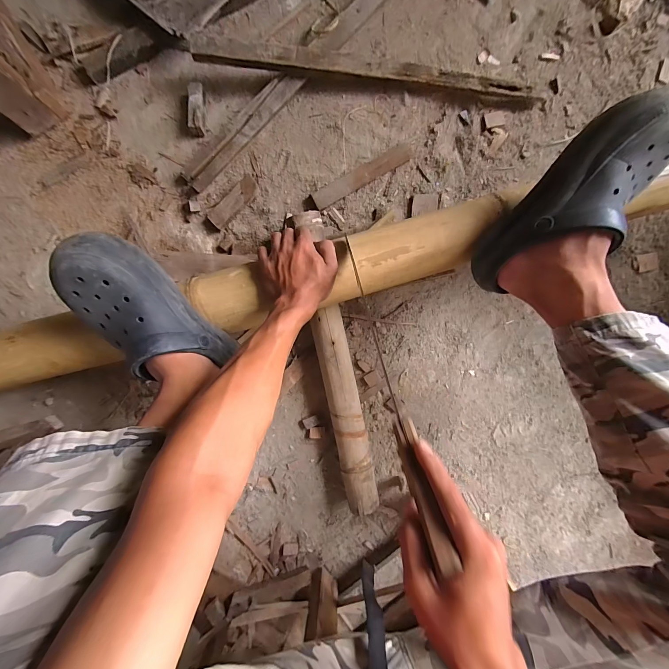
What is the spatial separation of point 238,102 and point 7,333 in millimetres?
538

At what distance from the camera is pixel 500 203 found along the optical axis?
45.7 centimetres

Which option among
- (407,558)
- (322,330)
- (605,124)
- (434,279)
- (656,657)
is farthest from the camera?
(434,279)

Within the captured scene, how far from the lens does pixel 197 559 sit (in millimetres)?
199

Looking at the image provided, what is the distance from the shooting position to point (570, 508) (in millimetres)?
654

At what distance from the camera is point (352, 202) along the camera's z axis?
0.605 meters

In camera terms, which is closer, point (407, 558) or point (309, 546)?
point (407, 558)

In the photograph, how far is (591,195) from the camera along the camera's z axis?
36.7 centimetres

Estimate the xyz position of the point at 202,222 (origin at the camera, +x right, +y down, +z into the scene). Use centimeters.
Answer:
(-24.5, -20.8, 58.0)

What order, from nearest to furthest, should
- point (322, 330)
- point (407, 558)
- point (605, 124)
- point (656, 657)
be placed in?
1. point (407, 558)
2. point (656, 657)
3. point (605, 124)
4. point (322, 330)

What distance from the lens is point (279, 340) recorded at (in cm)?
35.6

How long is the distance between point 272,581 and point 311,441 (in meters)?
0.297

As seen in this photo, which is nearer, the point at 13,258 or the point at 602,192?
the point at 602,192

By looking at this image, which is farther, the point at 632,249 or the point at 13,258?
the point at 632,249

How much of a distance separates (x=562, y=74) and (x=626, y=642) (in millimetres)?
867

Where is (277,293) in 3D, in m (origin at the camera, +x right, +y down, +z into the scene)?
(-0.080, -0.057, 0.434)

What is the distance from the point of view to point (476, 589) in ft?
0.689

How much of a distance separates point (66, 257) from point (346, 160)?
46.8 centimetres

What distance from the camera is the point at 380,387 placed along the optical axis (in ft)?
2.073

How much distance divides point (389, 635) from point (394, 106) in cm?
82.0

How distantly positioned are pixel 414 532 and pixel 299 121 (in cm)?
64.9

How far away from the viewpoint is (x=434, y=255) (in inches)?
18.15

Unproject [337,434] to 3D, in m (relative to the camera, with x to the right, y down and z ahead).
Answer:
(0.006, 0.189, 0.588)
